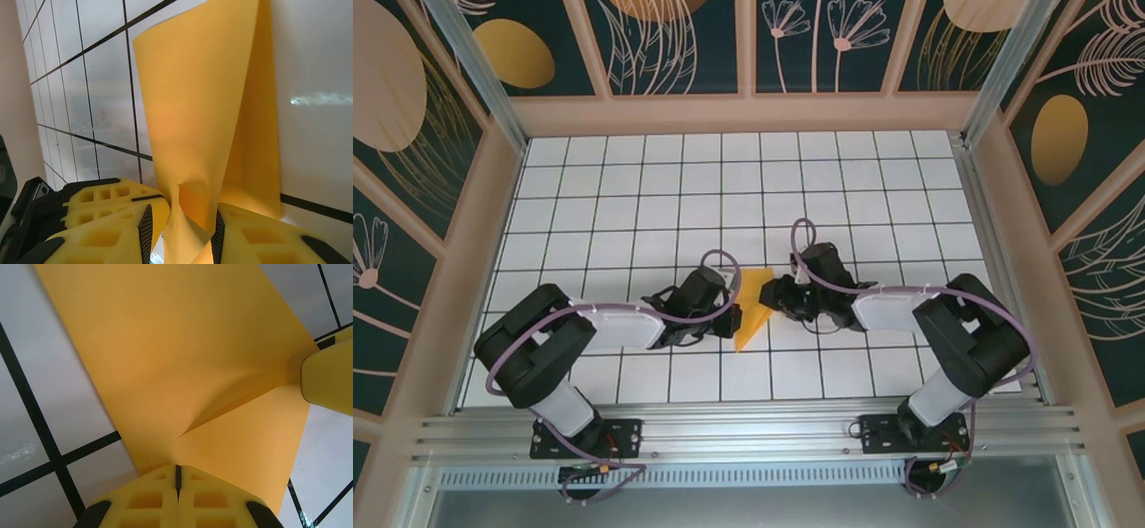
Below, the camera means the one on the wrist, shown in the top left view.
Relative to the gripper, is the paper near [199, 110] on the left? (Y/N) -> N
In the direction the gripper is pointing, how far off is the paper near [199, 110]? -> 4.5 centimeters
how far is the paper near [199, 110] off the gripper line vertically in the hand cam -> Up: 3.1 centimeters
